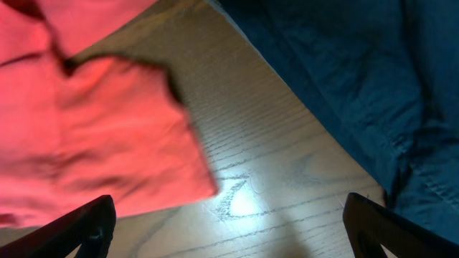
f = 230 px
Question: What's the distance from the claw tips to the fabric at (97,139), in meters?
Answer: 0.221

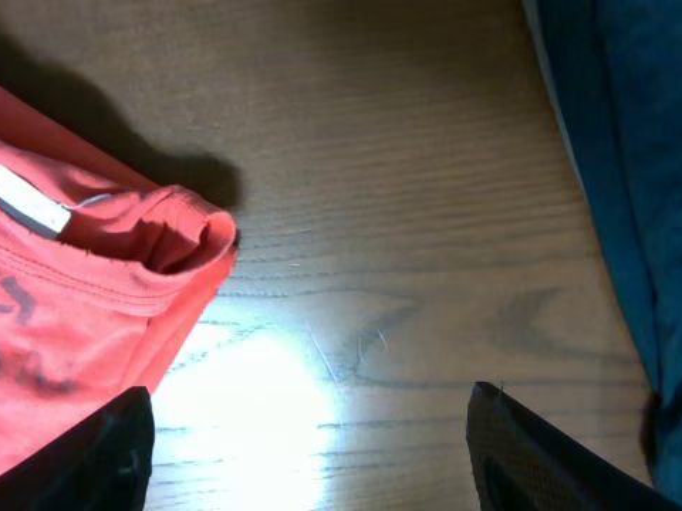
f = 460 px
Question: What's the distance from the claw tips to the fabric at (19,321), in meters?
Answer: 0.190

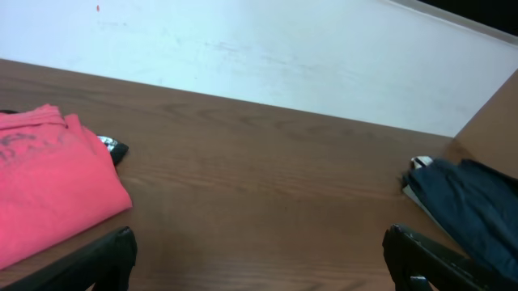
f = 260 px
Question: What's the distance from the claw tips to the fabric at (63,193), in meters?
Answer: 0.375

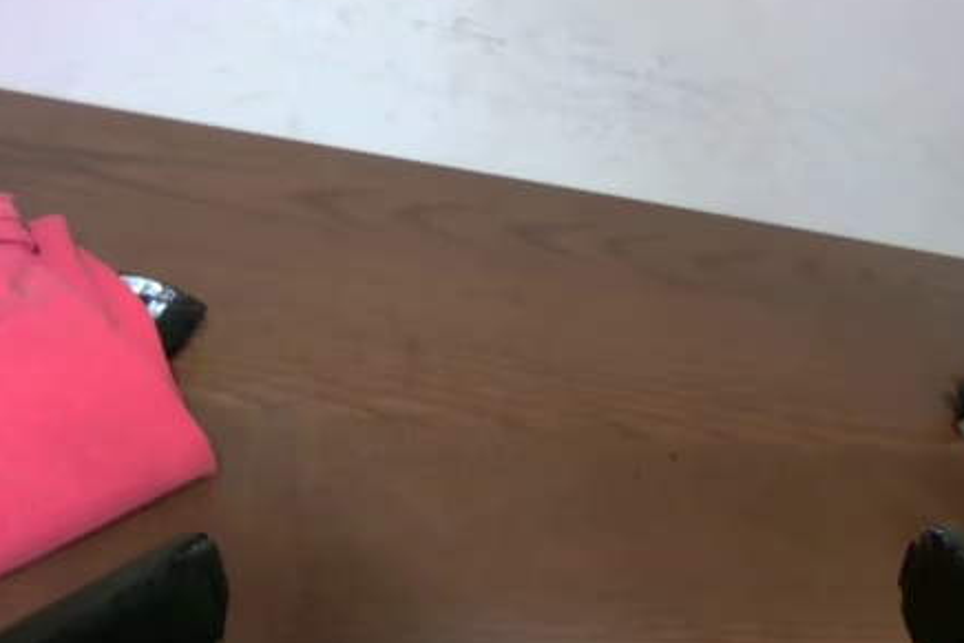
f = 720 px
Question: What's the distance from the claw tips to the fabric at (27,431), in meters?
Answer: 0.372

